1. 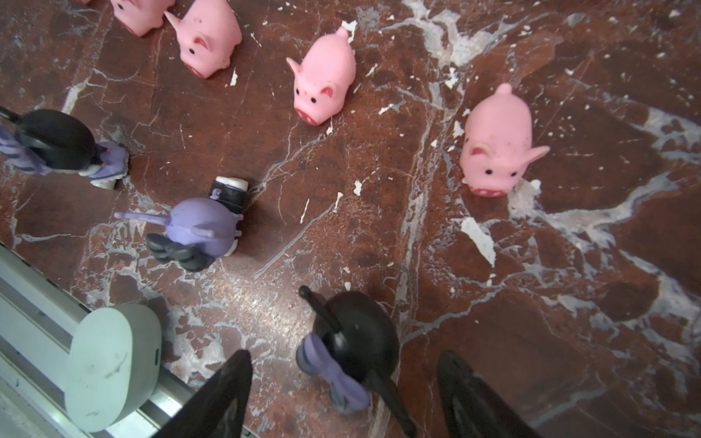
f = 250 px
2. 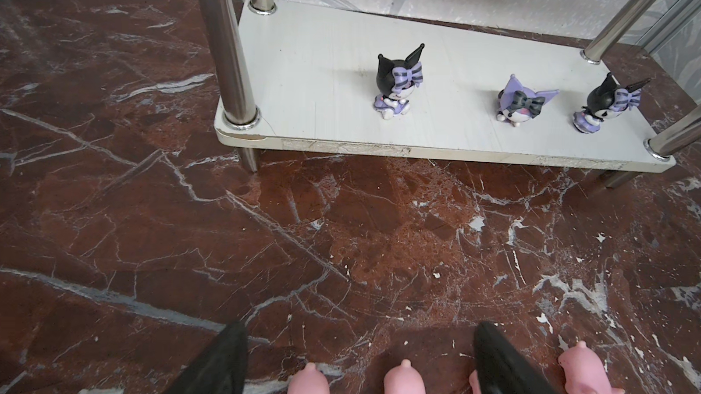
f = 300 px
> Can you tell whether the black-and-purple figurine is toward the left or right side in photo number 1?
left
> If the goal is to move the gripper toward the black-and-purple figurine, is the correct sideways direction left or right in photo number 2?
right
